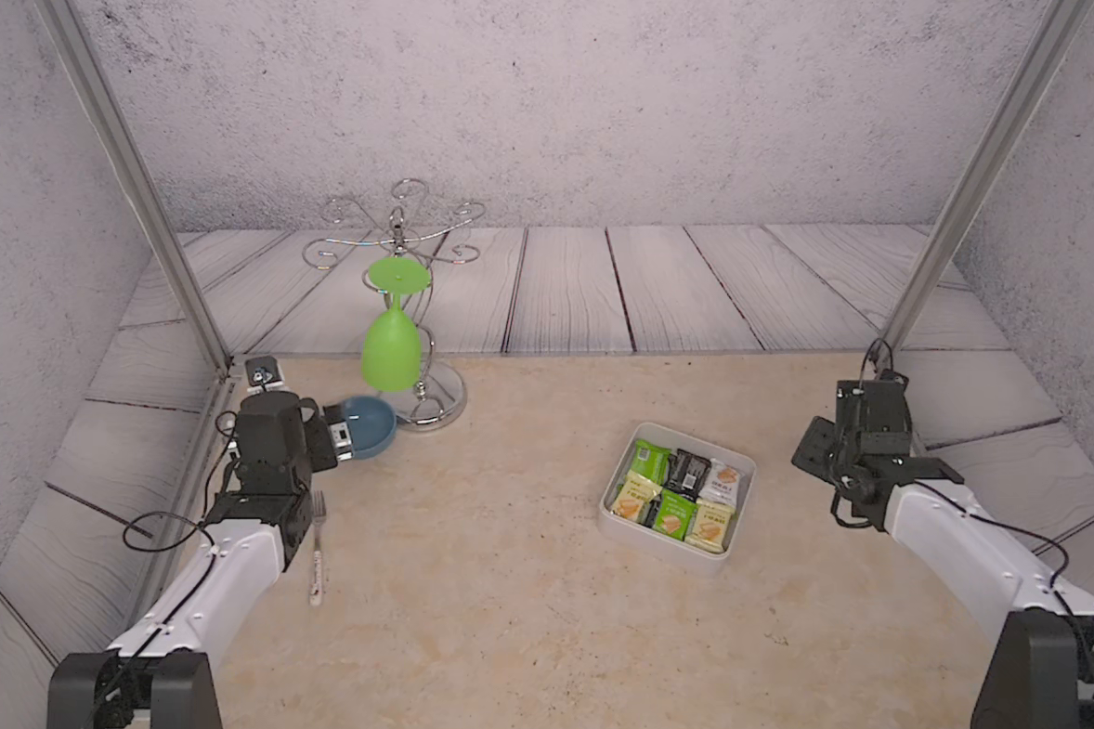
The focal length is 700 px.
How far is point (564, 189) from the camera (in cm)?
104.2
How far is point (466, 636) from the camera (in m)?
0.913
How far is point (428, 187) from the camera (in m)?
1.028
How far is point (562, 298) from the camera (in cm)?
118.8
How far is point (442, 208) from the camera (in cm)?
105.9
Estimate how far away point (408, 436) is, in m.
1.141
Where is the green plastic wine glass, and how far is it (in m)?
(390, 356), 0.916 m
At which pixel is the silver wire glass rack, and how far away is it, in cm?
(433, 403), 119.5 cm
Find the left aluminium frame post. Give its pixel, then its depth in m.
(145, 190), 0.999 m
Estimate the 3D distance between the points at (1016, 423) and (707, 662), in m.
0.538
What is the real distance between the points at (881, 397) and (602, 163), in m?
0.519
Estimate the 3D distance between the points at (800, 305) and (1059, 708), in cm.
86.0
